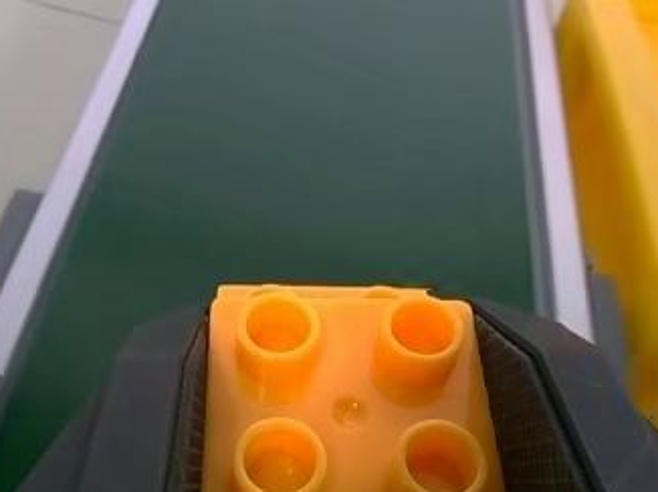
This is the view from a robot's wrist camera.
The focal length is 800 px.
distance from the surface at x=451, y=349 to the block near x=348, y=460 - 0.016 m.
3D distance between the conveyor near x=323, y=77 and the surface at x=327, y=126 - 0.015 m.
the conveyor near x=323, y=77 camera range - 0.166 m.
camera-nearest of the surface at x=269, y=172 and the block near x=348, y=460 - The block near x=348, y=460.
